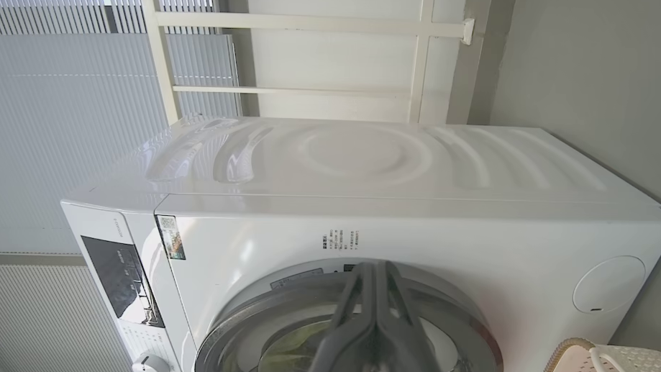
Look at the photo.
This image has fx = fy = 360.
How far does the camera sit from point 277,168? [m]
Maybe 0.538m.

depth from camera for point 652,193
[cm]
The depth is 44.0cm.

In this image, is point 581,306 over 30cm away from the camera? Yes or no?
Yes

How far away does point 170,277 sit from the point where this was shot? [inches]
Estimated at 18.8in.

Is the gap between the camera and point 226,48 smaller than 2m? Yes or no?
Yes

